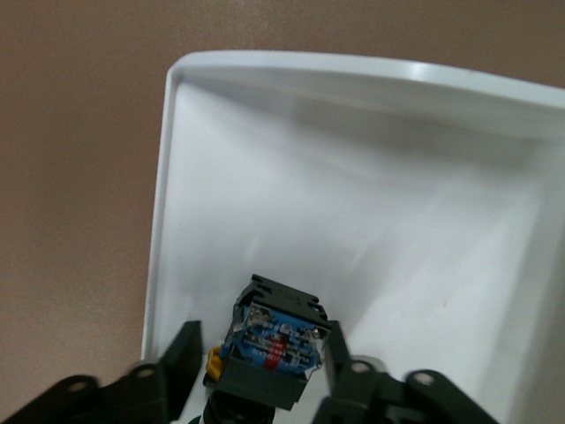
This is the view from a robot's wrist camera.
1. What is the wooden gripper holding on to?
The gripper is black, not wooden; it holds a small electronic-looking part.
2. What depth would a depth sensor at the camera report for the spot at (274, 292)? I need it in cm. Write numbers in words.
fifteen centimetres
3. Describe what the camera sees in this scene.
A black gripper holds a small dark component with a clear section showing blue and red parts inside. Behind it is a white tray or bin with a raised rim and nothing else visible in it. The tray sits on a plain brown surface.
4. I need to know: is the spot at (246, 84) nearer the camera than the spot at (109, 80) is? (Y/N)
Y
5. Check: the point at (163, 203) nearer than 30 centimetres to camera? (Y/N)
Y
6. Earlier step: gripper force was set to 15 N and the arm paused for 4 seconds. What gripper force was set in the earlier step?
15 N
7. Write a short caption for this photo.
A black gripper holds a small electronic-looking part over a white tray.
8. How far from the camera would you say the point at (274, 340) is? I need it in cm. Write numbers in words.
thirteen centimetres
